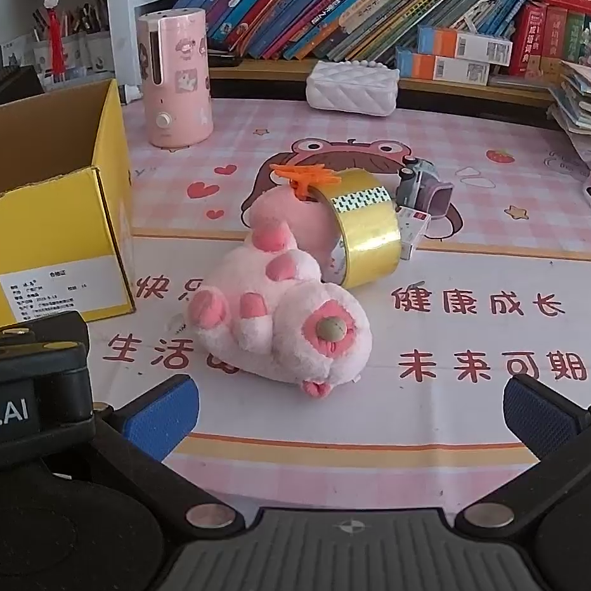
### Taking horizontal pixel position as a number rising toward the right, does the pink pig plush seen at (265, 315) score higher than the pink cylinder seen at (170, 37)?
A) no
B) yes
B) yes

### If the pink cylinder seen at (170, 37) must end up exactly halfway across the photo, which way does it travel, right or left?
A) right
B) left
A) right

